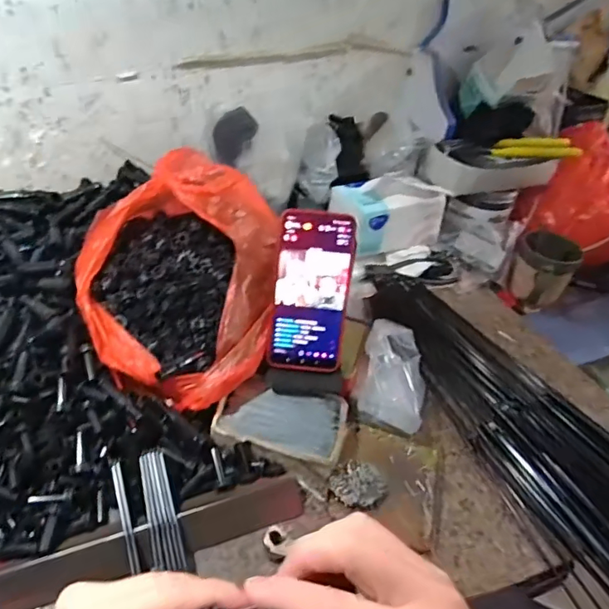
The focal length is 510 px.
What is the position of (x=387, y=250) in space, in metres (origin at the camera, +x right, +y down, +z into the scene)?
(0.120, -0.080, 0.796)

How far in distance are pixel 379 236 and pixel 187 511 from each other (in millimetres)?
474

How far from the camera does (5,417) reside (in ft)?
1.49

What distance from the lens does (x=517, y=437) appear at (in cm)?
57.9

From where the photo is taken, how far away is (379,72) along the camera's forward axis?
86.5 cm

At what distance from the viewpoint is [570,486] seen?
54.4cm

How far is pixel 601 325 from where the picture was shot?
34.62 inches

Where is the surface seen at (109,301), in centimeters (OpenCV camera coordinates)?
(-21.2, -0.3, 52.9)

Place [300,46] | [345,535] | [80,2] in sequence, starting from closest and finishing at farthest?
[345,535] < [80,2] < [300,46]

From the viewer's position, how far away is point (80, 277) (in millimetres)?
518

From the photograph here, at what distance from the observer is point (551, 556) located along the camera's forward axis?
0.51m

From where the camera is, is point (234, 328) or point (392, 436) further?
point (392, 436)

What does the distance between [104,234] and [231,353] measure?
19.6cm

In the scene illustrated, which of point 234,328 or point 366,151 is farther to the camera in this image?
point 366,151

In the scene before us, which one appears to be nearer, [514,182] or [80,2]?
[80,2]

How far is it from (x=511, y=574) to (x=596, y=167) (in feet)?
2.21

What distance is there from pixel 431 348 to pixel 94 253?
42.4 centimetres

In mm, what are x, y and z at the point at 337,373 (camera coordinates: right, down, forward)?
(32, 74, 559)

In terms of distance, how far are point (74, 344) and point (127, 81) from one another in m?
0.40

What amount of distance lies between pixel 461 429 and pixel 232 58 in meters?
0.59

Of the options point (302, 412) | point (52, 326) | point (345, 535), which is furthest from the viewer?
point (302, 412)

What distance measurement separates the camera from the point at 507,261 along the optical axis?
2.778 feet

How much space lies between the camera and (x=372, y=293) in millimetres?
748
